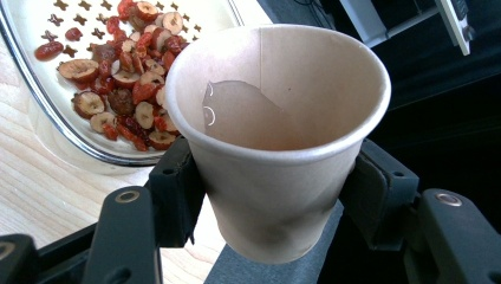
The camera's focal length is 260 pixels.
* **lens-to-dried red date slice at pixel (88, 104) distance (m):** 0.140
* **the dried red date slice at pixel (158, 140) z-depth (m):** 0.151
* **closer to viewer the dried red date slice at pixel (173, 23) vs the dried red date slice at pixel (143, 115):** dried red date slice at pixel (143, 115)
